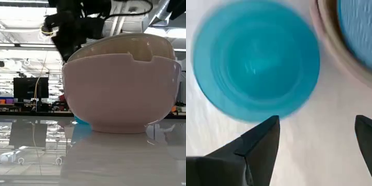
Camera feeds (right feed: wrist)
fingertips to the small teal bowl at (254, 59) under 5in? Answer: yes
